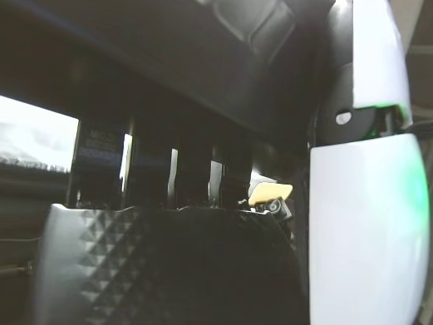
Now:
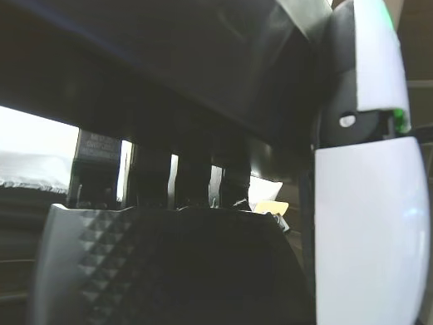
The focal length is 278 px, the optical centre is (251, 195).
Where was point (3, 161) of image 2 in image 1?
out of view
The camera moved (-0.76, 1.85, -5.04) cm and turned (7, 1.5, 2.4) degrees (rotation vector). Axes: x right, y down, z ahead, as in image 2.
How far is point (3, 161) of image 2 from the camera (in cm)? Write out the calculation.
Match in image 1: out of view, so can't triangulate
Depth ≈ 30.7 cm
